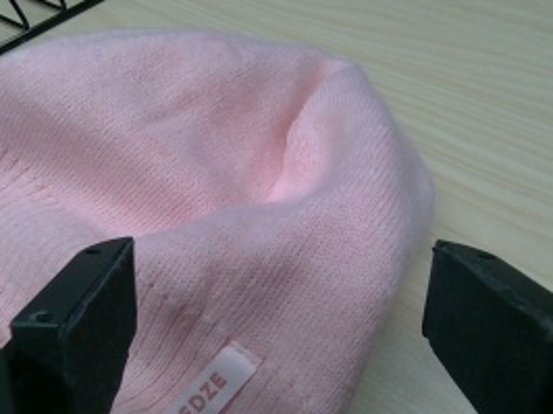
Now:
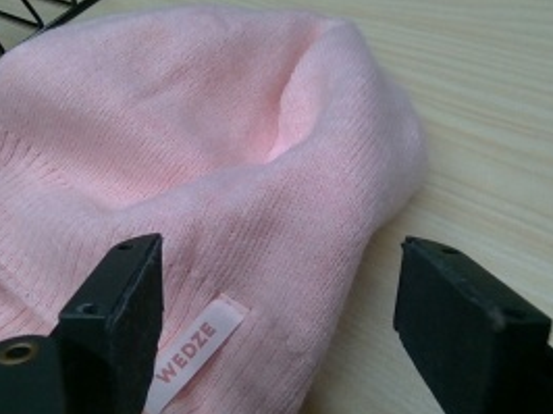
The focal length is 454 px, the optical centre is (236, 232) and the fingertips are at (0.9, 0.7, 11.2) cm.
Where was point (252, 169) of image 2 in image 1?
[271, 211]
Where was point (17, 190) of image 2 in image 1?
[1, 206]
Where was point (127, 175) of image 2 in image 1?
[126, 201]
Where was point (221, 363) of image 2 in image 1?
out of view
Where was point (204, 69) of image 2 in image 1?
[215, 98]
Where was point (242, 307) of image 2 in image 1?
[254, 357]
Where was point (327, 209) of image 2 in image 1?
[355, 262]
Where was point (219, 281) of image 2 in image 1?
[231, 328]
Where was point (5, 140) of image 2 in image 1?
out of view
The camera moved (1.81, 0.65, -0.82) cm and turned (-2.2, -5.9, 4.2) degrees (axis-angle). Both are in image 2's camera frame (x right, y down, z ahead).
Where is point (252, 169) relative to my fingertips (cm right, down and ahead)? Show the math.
In image 1: (271, 211)
Lens distortion: small
Without the rotation = (271, 211) rotated by (2.2, 5.9, -4.2) degrees = (316, 189)
Disparity in x = 316 - 252 = 64 px
Pixels from centre = 316 - 236 = 80 px
Depth = (focal length · move right - pixels from centre · move ahead) / disparity = (454 · 1.81 - 80 · (-0.82)) / 64 = (821.74 - (-65.6)) / 64 = 887.34 / 64 = 13.9 cm
Right of the camera = (x - centre x) · depth / focal length = (252 - 236) · 13.9 / 454 = 0.5 cm
Down from the camera = (y - centre y) · depth / focal length = (169 - 232) · 13.9 / 454 = -1.9 cm
Offset = (right, down, depth) - fingertips = (0.5, -1.9, 13.9) - (0.9, 0.7, 11.2) = (-0.4, -2.6, 2.7) cm
Between the fingers? no
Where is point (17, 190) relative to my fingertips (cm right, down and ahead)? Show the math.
In image 1: (1, 206)
Lens distortion: small
Without the rotation = (1, 206) rotated by (2.2, 5.9, -4.2) degrees = (55, 205)
Disparity in x = 55 - 17 = 38 px
Pixels from centre = 55 - 236 = -181 px
Depth = (focal length · move right - pixels from centre · move ahead) / disparity = (454 · 1.81 - (-181) · (-0.82)) / 38 = (821.74 - 148.42) / 38 = 673.32 / 38 = 17.7 cm
Right of the camera = (x - centre x) · depth / focal length = (17 - 236) · 17.7 / 454 = -8.5 cm
Down from the camera = (y - centre y) · depth / focal length = (190 - 232) · 17.7 / 454 = -1.6 cm
Offset = (right, down, depth) - fingertips = (-8.5, -1.6, 17.7) - (0.9, 0.7, 11.2) = (-9.4, -2.3, 6.5) cm
Between the fingers? no
